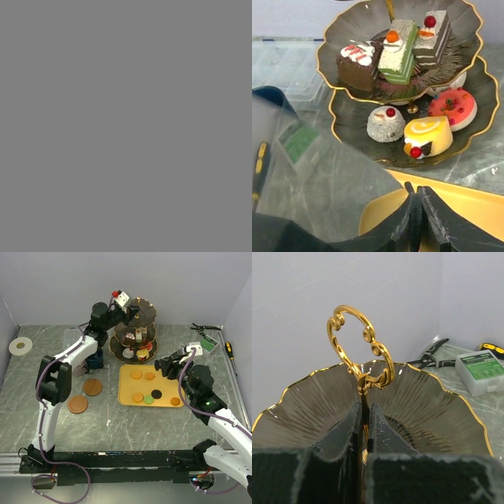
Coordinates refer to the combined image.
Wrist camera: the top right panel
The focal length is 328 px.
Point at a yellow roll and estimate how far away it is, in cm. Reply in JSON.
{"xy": [428, 136], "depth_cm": 41.5}
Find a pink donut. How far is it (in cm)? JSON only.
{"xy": [452, 106], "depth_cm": 45.2}
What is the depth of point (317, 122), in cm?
54.1
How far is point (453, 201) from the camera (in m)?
0.410
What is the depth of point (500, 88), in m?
0.506
